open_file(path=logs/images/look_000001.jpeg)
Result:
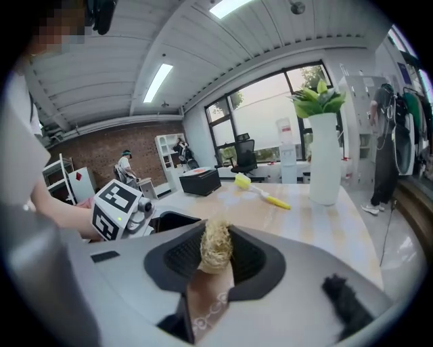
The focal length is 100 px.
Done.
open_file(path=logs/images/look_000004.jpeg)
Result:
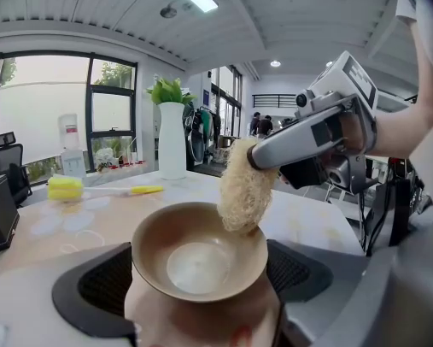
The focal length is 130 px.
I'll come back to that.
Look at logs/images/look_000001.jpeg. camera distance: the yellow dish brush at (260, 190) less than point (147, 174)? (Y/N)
Y

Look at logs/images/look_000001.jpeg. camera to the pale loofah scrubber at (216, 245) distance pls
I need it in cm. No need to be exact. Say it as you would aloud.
Nine centimetres

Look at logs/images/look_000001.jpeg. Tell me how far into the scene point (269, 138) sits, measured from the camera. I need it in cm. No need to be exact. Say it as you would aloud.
Two hundred forty centimetres

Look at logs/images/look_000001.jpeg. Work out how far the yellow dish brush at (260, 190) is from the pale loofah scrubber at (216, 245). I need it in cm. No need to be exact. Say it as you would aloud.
Thirty-two centimetres

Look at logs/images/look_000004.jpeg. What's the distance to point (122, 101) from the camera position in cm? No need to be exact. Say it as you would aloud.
One hundred ninety-eight centimetres

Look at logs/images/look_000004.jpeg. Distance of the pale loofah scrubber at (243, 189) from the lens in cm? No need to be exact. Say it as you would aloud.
Twelve centimetres

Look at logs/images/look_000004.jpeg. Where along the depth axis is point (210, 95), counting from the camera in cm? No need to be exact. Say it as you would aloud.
Three hundred ninety-seven centimetres

